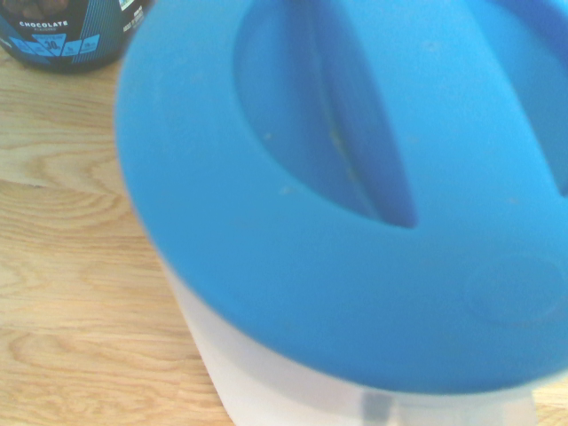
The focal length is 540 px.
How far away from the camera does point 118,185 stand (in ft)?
1.28

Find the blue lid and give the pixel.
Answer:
(355, 186)
